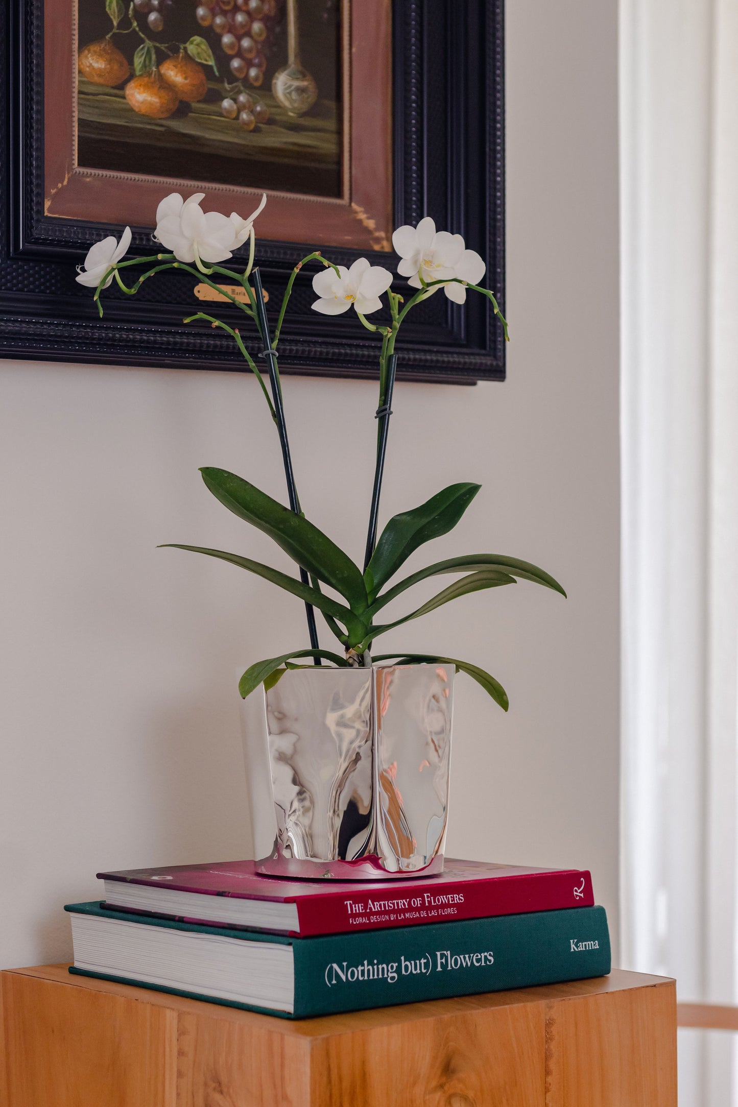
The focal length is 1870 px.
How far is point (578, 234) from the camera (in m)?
1.708
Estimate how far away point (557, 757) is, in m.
1.667
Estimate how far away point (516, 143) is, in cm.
167.3
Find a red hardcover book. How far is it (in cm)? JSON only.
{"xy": [343, 899], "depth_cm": 122.0}
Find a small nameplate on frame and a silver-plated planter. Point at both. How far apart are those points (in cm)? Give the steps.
Small nameplate on frame: pixel (228, 289), depth ≈ 148.8 cm
Silver-plated planter: pixel (350, 771), depth ≈ 130.2 cm
Difference across the image ≈ 37.6 cm
Depth difference = 148.8 − 130.2 = 18.6 cm
Total distance = √(difference across the image² + depth difference²) = √(37.6² + 18.6²) = 41.9 cm
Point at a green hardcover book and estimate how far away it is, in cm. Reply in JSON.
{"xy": [340, 960], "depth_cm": 120.4}
